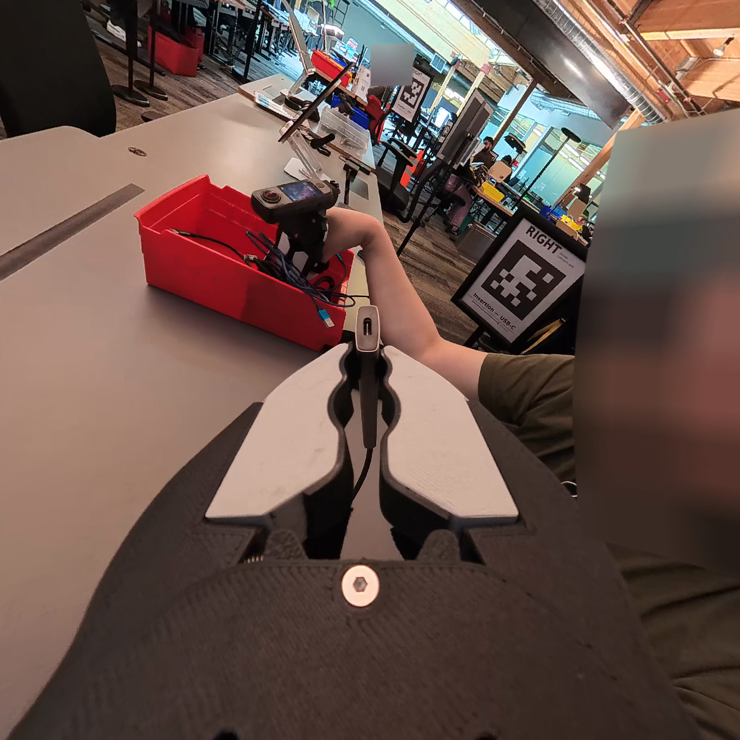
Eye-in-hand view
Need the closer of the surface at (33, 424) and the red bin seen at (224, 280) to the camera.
The surface at (33, 424)
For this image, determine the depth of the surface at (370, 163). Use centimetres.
Approximately 178.2 cm
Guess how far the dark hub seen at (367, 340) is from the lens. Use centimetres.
Approximately 11.3 cm
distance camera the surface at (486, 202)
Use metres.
Approximately 4.505 m
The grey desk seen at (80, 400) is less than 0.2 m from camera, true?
No
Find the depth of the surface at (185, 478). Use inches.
Approximately 2.8 in
